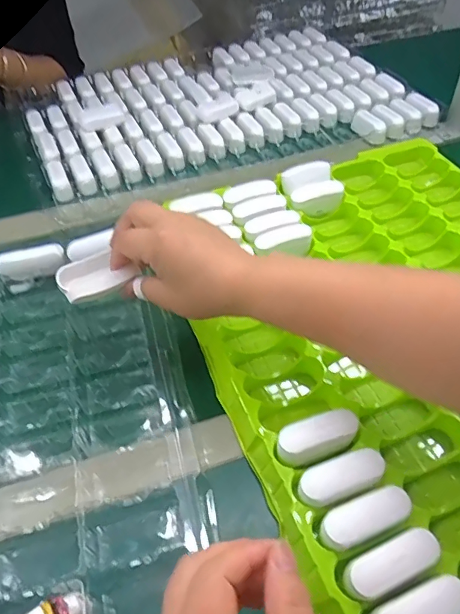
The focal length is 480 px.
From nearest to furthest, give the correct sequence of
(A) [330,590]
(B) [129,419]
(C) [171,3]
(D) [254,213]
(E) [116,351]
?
(A) [330,590], (B) [129,419], (E) [116,351], (D) [254,213], (C) [171,3]

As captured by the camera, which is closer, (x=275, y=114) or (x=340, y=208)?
(x=340, y=208)

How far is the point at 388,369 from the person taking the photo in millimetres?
326

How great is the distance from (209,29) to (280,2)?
192mm

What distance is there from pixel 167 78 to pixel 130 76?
6.3 cm

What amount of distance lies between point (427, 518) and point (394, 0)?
3.791 ft

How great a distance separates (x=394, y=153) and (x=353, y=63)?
24.2 cm

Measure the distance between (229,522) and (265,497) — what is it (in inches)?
1.39

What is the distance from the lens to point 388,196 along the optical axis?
60.4 cm

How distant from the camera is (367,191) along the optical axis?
624 millimetres

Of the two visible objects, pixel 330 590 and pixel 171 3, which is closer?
pixel 330 590

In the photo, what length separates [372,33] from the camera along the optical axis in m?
1.17

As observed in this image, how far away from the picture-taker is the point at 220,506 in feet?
1.22

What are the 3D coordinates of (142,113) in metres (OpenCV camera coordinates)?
(-0.127, -0.281, 0.699)

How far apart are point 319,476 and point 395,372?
0.09 meters

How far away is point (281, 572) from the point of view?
0.25 meters

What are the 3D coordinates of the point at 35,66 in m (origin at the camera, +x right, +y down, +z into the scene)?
(-0.307, -0.378, 0.760)

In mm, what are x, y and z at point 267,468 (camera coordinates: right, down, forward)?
(29, 126, 374)

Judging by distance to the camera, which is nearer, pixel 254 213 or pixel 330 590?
pixel 330 590

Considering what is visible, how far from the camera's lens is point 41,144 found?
0.65m

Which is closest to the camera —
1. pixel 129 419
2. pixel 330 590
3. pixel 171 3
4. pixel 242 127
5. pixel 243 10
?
pixel 330 590

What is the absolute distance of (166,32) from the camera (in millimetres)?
1207

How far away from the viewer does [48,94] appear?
0.76 m
